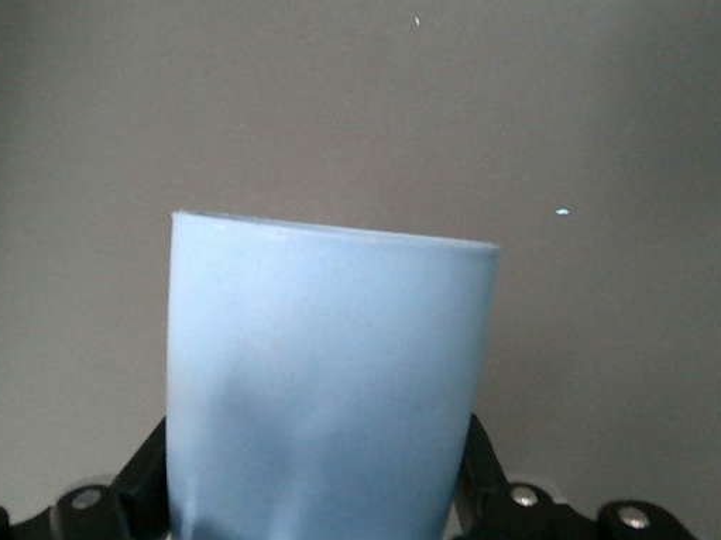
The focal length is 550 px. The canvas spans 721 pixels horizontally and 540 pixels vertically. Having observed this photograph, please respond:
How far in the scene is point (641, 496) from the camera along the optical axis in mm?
406

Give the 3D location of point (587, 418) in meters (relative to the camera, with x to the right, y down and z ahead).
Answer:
(0.164, 0.107, 0.400)

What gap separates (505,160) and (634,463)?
23.8cm

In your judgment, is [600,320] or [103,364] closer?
[600,320]

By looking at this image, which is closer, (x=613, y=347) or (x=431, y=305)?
(x=431, y=305)

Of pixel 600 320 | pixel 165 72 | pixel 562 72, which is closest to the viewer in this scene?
pixel 562 72

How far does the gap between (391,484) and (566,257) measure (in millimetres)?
303

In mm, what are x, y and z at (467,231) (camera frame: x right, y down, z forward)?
(75, -27, 385)

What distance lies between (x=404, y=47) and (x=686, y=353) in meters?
0.278

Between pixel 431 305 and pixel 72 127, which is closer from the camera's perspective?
pixel 431 305

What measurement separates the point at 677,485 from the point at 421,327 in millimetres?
395

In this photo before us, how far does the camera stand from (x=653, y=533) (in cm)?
10.0

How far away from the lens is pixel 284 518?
4.09 inches

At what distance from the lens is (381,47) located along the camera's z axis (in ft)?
1.198

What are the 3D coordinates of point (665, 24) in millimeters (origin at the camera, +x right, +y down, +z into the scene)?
(181, -146, 321)

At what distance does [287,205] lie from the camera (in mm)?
415

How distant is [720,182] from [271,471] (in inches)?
13.63

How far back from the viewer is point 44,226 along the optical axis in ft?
1.580

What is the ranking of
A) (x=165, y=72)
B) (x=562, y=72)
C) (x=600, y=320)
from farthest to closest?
1. (x=165, y=72)
2. (x=600, y=320)
3. (x=562, y=72)

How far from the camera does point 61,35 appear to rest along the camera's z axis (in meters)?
0.425

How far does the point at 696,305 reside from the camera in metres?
0.360

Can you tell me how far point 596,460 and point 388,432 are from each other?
0.365 m

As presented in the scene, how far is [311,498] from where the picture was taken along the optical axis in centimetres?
10.2
